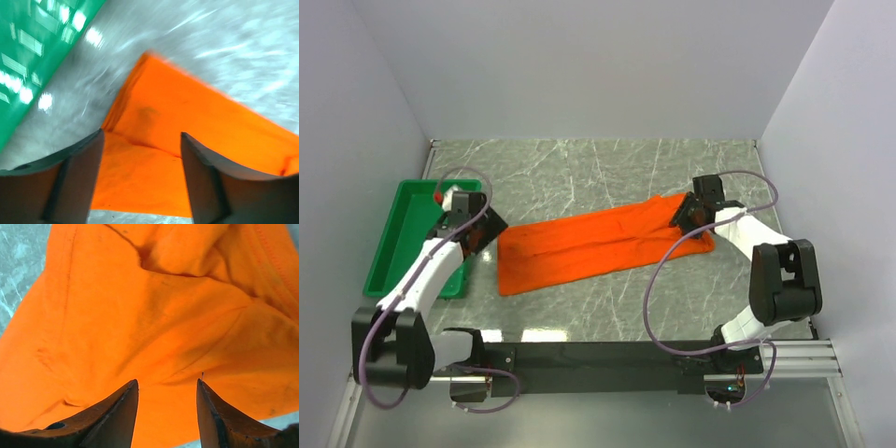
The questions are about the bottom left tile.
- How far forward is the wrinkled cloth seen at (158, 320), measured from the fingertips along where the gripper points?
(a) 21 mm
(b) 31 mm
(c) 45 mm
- c
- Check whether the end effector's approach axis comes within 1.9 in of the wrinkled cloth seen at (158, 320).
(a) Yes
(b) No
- a
